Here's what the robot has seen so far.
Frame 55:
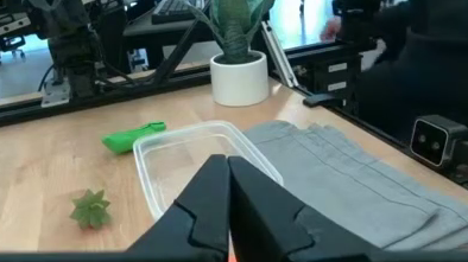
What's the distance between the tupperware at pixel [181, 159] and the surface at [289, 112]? Roughly 8.7 in.
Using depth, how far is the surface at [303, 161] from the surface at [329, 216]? Roughly 3.9 in.
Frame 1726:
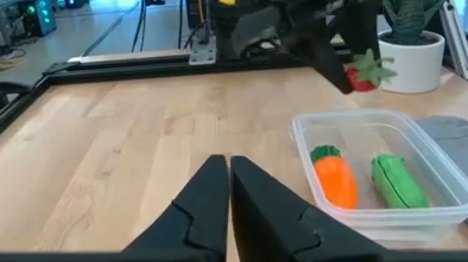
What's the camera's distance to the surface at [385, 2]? Roughly 23.2 in.
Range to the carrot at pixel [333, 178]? Roughly 14.0 in.
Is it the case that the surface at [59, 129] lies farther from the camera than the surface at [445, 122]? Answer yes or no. Yes.
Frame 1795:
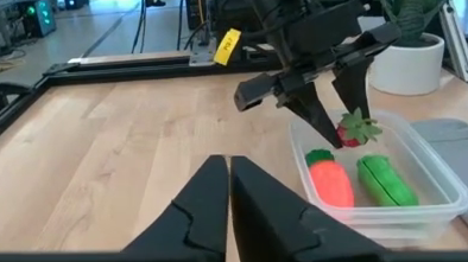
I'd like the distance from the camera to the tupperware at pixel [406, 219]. Roughly 11.8 in.
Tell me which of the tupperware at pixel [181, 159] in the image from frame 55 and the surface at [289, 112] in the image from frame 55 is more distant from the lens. The surface at [289, 112] in the image from frame 55.
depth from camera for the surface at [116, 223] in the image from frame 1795 Roughly 14.8 in.
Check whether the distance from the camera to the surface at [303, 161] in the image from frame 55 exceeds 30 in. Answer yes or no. No.
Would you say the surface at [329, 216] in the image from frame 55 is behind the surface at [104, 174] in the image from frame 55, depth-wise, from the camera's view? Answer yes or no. No.
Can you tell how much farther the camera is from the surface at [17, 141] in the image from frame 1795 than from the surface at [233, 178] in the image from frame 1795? Roughly 17.4 in.
